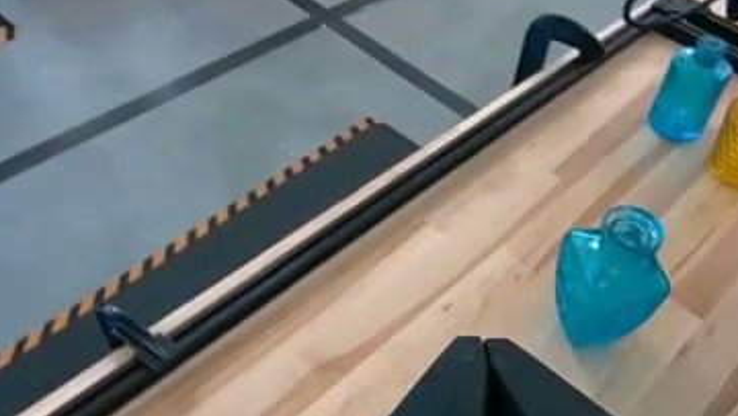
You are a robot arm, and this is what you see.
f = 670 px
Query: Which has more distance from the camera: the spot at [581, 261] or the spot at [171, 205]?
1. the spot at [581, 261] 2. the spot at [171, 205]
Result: 2. the spot at [171, 205]
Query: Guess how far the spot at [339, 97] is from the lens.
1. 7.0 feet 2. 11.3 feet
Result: 1. 7.0 feet
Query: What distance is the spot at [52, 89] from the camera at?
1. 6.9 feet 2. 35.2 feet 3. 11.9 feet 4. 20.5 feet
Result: 1. 6.9 feet
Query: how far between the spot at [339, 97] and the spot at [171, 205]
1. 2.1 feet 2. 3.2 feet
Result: 1. 2.1 feet
